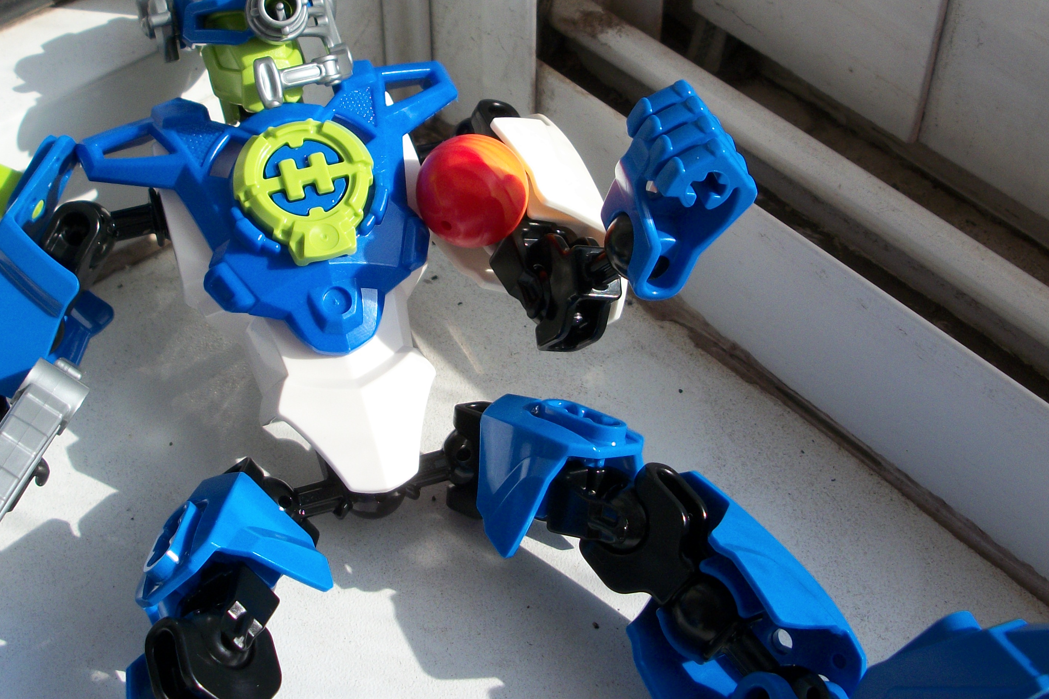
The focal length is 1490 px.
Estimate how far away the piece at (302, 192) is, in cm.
22.5
